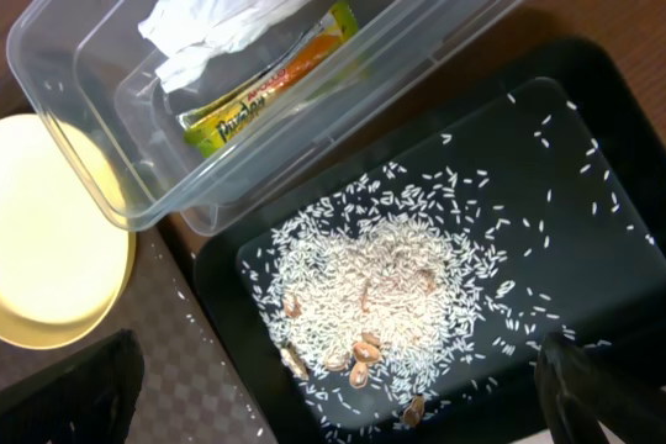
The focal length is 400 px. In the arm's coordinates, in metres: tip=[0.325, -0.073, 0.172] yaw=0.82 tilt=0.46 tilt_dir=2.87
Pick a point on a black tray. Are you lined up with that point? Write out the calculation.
Black tray: pixel (654, 310)
Going straight down, the gripper lands at: (395, 266)
Gap right in the picture ≈ 0.153 m
Gap up in the picture ≈ -0.022 m
Picture right, in the arm's axes = (cos(yaw), sin(yaw)) = (cos(0.82), sin(0.82)) = (0.682, 0.731)
Picture up, in the arm's axes = (-sin(yaw), cos(yaw)) = (-0.731, 0.682)
Move = gap right · picture right + gap up · picture up = 0.153 · (0.682, 0.731) + (-0.022) · (-0.731, 0.682) = (0.120, 0.097) m
New position = tip + move = (0.325, -0.073) + (0.120, 0.097) = (0.445, 0.024) m
Length of the move = √(0.120² + 0.097²) = 0.154 m
Lined up (within 0.02 m)? 0.154 ≥ 0.02, so no
